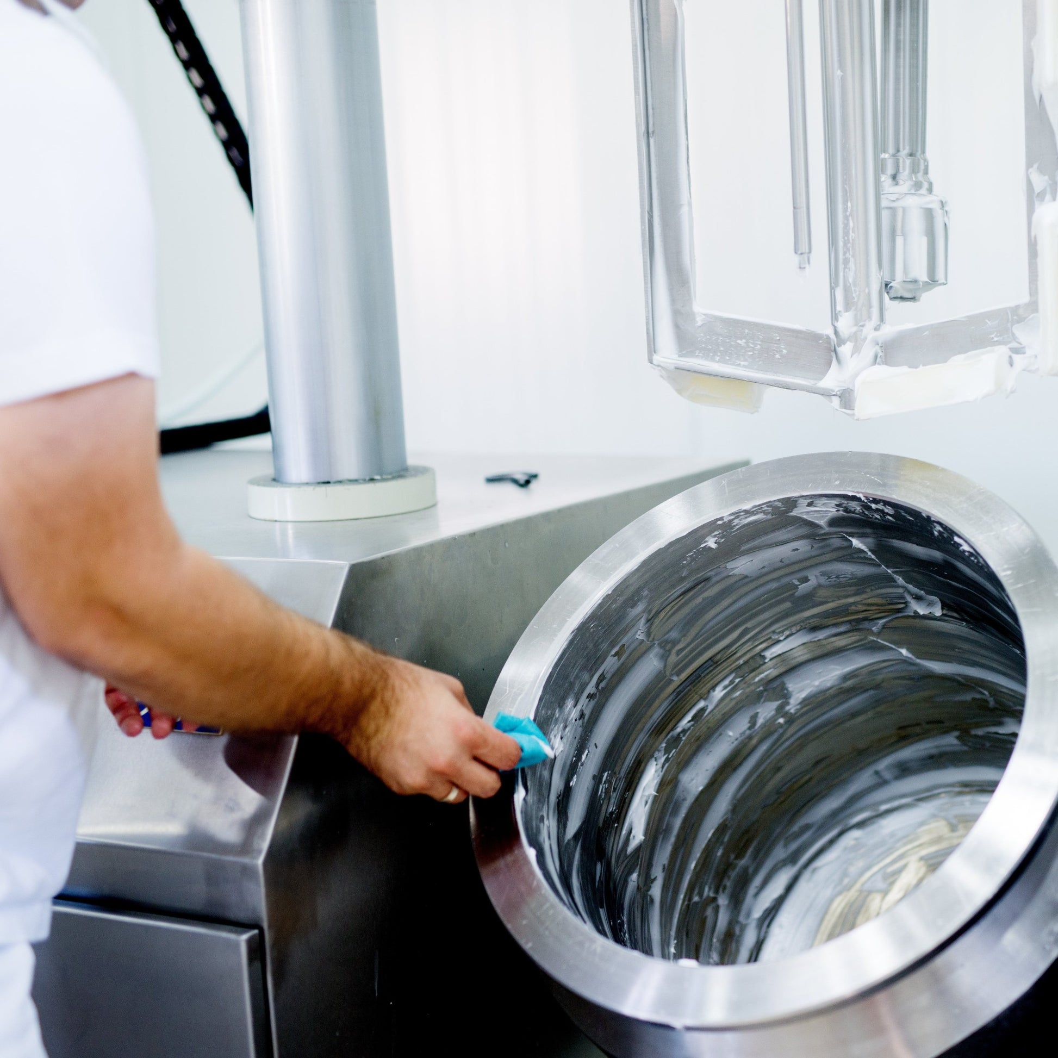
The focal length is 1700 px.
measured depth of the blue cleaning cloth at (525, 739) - 130 cm
